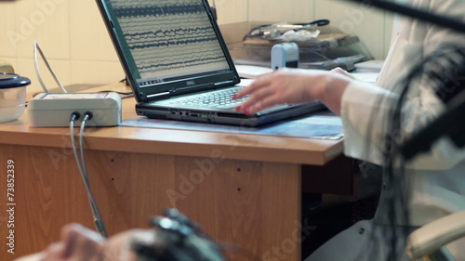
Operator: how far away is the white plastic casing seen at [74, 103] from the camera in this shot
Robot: 2.40 m.
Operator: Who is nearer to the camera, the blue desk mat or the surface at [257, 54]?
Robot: The blue desk mat.
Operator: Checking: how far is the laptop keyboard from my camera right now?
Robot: 2.59 m.
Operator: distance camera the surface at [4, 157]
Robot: 2.48 m.
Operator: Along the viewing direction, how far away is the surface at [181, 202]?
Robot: 2.40 m.
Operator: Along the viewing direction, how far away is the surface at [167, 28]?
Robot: 2.70 m.
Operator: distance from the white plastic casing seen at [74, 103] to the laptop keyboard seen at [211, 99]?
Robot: 0.35 m.
